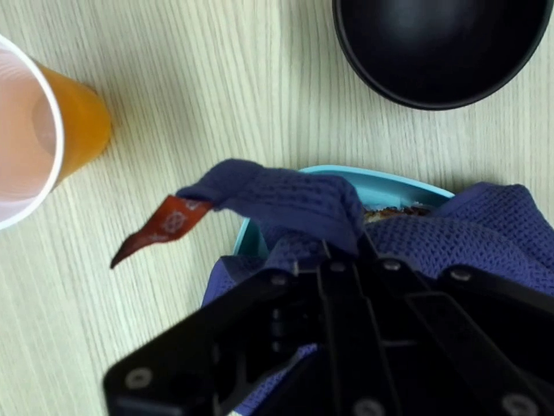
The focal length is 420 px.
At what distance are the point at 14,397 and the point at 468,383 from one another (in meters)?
0.38

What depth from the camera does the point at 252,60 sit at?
292 millimetres

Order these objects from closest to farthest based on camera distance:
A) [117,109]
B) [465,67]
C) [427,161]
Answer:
[465,67] → [117,109] → [427,161]

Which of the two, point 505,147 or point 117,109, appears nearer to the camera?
point 117,109

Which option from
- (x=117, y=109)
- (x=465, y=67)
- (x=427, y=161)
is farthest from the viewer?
(x=427, y=161)

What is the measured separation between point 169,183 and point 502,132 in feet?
0.81

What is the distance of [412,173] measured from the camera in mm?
316

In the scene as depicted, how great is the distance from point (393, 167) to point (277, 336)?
22.2 centimetres

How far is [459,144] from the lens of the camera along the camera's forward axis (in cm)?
31.3

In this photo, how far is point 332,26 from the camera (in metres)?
0.29

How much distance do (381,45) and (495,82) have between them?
0.08 meters

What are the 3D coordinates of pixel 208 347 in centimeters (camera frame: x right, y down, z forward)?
(-1.5, 3.1, 9.4)

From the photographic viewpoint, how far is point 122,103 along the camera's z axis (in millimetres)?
292

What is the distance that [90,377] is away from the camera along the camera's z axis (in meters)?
0.33

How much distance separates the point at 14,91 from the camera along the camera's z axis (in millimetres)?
260

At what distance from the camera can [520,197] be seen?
0.27 metres

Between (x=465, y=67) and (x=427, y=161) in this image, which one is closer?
(x=465, y=67)

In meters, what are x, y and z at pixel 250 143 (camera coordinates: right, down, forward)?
(-0.019, -0.047, 0.304)

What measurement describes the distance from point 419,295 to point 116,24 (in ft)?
0.89

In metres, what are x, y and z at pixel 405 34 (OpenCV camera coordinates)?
(0.088, -0.118, 0.289)

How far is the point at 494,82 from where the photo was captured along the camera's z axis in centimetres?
24.4

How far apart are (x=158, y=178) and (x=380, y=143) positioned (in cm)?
16.4
